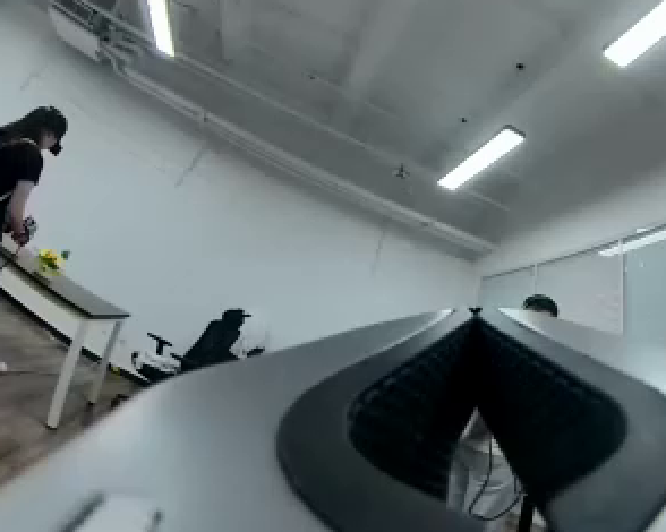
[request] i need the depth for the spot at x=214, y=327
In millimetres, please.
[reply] 3569 mm or so.
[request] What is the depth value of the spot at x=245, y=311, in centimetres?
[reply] 409.6 cm or so.
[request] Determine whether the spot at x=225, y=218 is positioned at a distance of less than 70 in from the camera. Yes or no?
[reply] no
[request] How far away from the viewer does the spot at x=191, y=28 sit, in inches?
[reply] Somewhere near 149.2 in.
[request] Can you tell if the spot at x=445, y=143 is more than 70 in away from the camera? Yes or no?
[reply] yes
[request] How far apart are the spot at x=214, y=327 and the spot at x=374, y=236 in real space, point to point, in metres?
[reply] Straight line: 2.147 m.
